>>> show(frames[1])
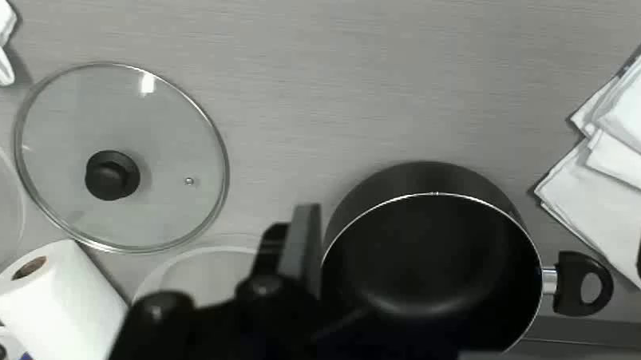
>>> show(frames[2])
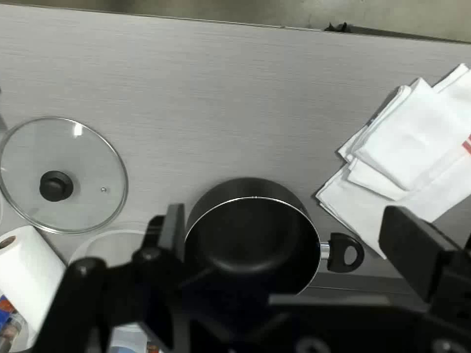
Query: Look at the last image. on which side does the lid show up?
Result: left
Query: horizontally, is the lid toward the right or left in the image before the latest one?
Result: left
